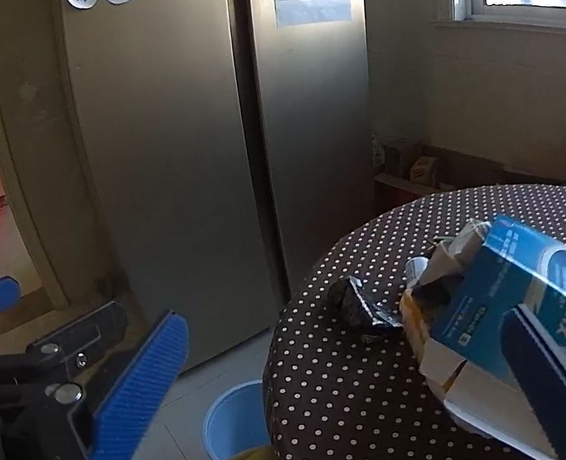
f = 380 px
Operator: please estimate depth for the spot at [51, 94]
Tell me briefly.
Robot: 127.1 centimetres, roughly.
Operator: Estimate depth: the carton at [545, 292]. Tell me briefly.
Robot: Close to 17.6 centimetres.
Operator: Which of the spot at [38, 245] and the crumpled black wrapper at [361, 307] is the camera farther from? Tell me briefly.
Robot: The spot at [38, 245] is further away.
